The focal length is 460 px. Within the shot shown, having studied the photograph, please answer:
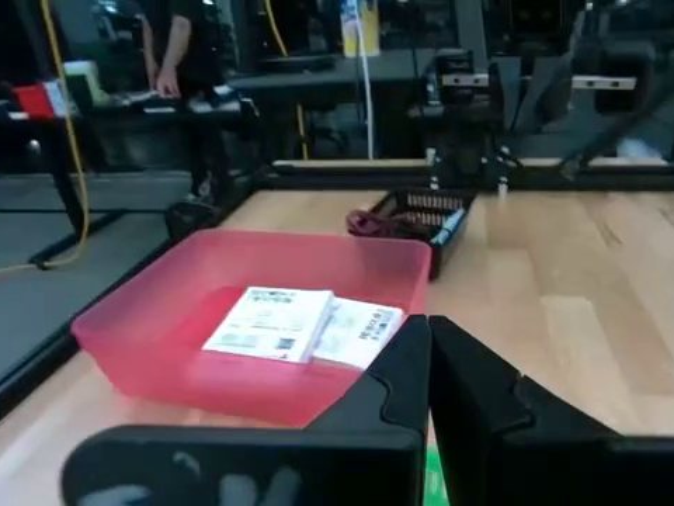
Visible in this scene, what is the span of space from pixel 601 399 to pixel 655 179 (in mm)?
502

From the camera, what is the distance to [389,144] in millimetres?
1057

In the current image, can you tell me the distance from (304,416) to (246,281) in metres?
0.216

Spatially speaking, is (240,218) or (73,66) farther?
(73,66)

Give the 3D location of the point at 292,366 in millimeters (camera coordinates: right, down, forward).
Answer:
(-28, 72, 291)

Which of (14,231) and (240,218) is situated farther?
(14,231)

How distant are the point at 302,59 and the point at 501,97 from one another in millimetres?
850

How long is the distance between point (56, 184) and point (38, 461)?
2944 millimetres

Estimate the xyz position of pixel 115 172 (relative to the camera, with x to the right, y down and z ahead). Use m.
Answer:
(-1.891, -0.693, 4.053)

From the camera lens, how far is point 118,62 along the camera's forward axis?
128.37 inches

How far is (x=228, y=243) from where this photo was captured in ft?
1.630

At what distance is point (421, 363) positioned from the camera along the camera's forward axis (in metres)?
0.077

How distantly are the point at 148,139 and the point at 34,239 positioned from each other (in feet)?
4.124

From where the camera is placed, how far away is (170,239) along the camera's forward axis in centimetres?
65.5

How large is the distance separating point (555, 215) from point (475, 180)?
0.467ft

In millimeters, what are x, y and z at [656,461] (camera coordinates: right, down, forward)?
(24, 16, 32)

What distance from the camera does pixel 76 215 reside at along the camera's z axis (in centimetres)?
293.8

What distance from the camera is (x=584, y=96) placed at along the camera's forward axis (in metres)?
0.387

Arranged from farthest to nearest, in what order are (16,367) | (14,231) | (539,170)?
(14,231) → (539,170) → (16,367)

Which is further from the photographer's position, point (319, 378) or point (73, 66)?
point (73, 66)

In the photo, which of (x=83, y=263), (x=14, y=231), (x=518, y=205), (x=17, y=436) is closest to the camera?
(x=17, y=436)

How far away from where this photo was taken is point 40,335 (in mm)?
2062

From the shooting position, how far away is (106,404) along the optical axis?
1.213 feet
